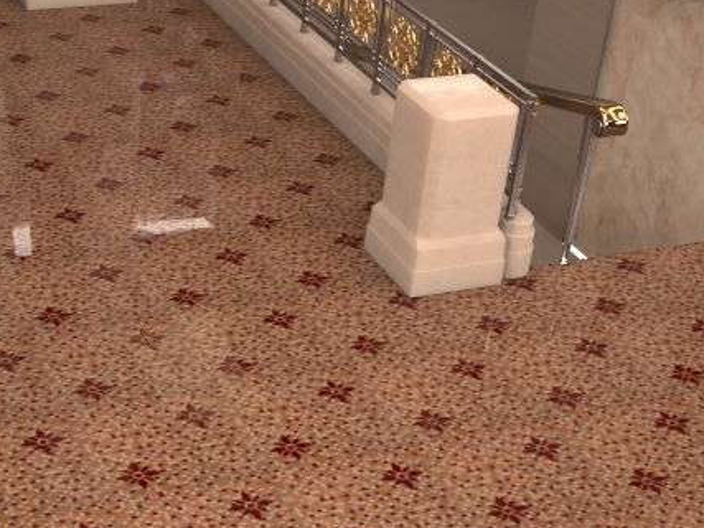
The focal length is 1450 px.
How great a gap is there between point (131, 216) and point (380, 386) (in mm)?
1631

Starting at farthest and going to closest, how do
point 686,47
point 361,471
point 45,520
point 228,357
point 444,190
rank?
point 686,47 > point 444,190 > point 228,357 > point 361,471 > point 45,520

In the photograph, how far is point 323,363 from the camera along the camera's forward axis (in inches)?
221

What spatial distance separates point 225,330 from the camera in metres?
5.76

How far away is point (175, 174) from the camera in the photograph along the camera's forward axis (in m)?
6.95

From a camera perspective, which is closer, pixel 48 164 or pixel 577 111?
pixel 577 111

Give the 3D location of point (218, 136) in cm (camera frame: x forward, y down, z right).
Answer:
(738, -65, -68)

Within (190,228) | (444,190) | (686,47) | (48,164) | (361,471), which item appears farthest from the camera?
(686,47)

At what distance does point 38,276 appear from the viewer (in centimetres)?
597

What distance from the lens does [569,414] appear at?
5502 millimetres

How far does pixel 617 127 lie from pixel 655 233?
6306 mm

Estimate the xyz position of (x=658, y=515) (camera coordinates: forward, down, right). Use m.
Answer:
(5.02, 0.86, 1.04)

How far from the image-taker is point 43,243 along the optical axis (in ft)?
20.4

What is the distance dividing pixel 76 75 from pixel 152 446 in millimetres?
3416

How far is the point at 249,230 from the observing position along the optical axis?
6525 mm

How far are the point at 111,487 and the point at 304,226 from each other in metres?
2.11

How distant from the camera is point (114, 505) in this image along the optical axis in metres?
4.72

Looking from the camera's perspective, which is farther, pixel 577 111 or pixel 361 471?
pixel 577 111

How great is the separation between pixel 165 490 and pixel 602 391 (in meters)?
1.81

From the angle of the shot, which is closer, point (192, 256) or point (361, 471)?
point (361, 471)

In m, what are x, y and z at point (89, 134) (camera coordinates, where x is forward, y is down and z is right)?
(7.24, -0.65, -1.32)

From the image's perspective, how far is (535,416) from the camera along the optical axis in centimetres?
546

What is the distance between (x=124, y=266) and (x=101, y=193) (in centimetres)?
69
